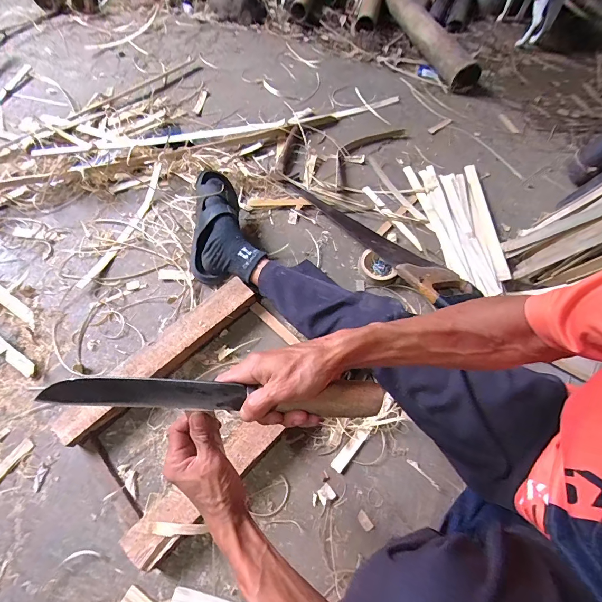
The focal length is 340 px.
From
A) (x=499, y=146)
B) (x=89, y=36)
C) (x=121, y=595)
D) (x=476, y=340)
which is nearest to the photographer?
(x=476, y=340)

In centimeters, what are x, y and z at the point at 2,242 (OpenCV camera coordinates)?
(-65.8, -12.8, 74.5)

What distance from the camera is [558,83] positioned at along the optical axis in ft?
4.131

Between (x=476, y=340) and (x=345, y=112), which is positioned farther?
(x=345, y=112)

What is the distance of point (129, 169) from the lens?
82.6 cm

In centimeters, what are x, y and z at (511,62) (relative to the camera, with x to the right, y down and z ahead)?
(85.9, -97.0, 137.7)

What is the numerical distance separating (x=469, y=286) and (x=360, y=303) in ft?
0.938

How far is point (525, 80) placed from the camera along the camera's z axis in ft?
4.031

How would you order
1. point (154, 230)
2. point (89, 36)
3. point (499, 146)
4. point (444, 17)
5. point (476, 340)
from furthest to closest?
point (444, 17), point (89, 36), point (499, 146), point (154, 230), point (476, 340)

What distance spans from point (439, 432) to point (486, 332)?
243 mm

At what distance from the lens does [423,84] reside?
117.4cm

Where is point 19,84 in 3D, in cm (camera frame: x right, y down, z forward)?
(-84.7, -65.2, 101.8)

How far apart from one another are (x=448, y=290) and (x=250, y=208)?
1.593 feet

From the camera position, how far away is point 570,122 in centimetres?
111.0

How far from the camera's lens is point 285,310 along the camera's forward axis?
2.001ft

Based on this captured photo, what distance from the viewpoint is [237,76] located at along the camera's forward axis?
1.103 metres

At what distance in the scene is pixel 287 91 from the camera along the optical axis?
105.5cm

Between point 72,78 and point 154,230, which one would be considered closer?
point 154,230

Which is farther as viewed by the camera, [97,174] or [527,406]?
[97,174]

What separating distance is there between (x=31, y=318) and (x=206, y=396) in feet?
1.866

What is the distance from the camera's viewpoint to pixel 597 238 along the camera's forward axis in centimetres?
61.8

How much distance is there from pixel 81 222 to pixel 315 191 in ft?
1.820

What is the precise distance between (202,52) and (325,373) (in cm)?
136.9
